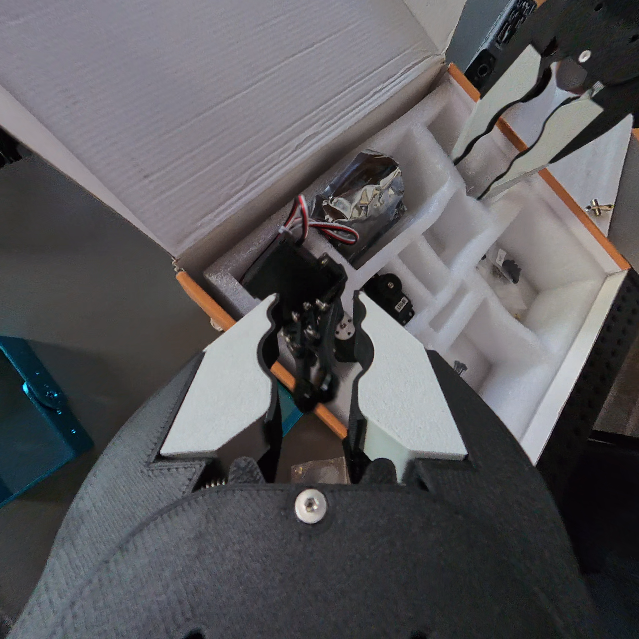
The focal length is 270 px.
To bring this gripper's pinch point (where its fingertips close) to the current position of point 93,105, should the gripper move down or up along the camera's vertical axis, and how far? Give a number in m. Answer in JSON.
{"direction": "up", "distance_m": 0.112}

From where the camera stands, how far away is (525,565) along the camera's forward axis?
4.6 centimetres

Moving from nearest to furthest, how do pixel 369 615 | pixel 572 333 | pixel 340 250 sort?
pixel 369 615 < pixel 340 250 < pixel 572 333

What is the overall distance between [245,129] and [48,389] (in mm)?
233

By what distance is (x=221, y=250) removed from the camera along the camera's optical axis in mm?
188

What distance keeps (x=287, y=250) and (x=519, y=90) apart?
0.778ft

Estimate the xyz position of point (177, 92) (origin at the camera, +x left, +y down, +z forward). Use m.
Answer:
(0.093, -0.148, 0.175)

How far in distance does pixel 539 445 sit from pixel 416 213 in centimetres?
23.0

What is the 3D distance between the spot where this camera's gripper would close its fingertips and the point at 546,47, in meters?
0.255

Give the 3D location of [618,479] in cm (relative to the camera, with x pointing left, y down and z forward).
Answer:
(-38.5, 20.6, 34.5)

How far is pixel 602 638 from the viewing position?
39 mm

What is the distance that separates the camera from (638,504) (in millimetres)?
315

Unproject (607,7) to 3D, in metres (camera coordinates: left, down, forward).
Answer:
(-0.182, -0.198, 0.170)

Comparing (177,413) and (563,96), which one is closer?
(177,413)

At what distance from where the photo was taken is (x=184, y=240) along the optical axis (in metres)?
0.167

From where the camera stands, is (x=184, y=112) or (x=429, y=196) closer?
(x=184, y=112)

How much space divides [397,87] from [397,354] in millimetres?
264

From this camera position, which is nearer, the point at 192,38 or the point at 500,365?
the point at 192,38

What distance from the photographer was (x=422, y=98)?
27.6 cm

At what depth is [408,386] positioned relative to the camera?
8.0 cm

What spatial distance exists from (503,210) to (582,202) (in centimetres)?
27.5

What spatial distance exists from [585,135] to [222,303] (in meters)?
0.301

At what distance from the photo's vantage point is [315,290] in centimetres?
16.0

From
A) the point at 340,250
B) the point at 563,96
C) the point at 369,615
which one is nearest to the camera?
the point at 369,615

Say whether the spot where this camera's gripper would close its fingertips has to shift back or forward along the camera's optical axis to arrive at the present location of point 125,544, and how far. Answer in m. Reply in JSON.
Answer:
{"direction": "back", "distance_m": 0.107}

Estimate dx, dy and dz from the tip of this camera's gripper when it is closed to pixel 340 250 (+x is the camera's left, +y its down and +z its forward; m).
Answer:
(-0.018, -0.045, 0.078)

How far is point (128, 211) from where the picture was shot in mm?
156
